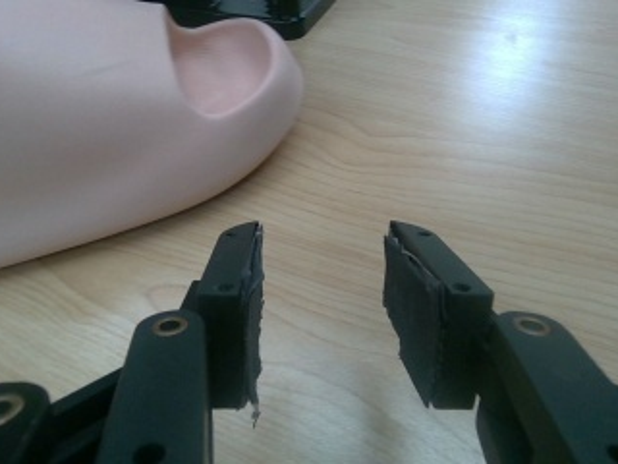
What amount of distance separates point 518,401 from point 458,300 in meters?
0.018

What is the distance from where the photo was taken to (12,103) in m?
0.129

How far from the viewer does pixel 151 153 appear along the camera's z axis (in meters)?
0.154

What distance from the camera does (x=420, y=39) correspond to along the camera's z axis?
281mm

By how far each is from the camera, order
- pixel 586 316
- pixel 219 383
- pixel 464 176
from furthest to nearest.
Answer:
pixel 464 176
pixel 586 316
pixel 219 383

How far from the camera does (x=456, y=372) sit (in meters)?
0.075

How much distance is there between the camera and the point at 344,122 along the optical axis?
21.9 cm

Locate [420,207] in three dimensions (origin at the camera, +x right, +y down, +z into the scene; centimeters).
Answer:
(4.6, -1.0, 17.9)

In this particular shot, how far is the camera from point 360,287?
0.153m

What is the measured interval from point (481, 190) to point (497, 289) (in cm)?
5.2

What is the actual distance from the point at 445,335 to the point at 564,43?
278 millimetres

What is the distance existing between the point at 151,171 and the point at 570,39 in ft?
0.906

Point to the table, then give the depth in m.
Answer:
[508, 58], 0.261 m

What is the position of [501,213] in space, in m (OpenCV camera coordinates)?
(0.079, -0.008, 0.176)

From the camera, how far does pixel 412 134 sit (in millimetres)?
212

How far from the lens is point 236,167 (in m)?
0.177

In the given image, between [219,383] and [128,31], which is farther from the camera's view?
[128,31]

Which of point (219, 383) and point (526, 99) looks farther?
point (526, 99)
